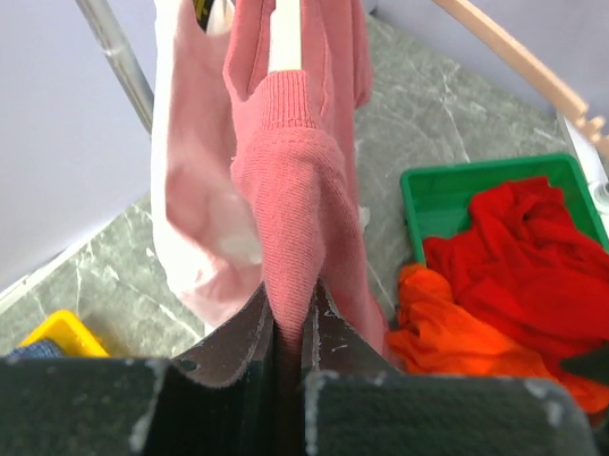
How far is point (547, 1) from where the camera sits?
2.057ft

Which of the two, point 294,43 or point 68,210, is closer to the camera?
point 294,43

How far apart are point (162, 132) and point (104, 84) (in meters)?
0.40

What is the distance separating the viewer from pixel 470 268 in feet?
1.76

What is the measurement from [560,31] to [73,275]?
0.81 metres

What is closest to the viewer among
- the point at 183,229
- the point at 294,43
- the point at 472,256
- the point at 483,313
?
the point at 294,43

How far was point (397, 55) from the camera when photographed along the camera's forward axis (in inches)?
31.62

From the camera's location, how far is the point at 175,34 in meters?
0.24

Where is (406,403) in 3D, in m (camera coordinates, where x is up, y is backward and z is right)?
(-0.013, -0.032, 0.007)

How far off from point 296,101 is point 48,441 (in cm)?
9.6

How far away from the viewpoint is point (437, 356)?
464 mm

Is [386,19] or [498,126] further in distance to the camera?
[386,19]

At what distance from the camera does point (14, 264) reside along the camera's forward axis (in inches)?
25.34

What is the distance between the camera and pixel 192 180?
250mm

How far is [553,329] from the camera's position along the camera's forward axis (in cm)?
46.0

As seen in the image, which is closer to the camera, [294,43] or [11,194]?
[294,43]

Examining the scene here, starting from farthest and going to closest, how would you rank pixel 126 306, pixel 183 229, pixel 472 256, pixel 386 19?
pixel 386 19
pixel 126 306
pixel 472 256
pixel 183 229

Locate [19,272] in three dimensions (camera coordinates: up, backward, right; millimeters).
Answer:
(-66, -661, -421)

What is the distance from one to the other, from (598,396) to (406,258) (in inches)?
10.90

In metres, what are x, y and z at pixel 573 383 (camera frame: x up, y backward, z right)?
(-0.162, -0.449, 0.280)

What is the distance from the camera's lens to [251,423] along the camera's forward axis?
5.6 centimetres

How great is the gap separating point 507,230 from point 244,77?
1.627 feet

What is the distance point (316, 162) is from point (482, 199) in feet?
1.79
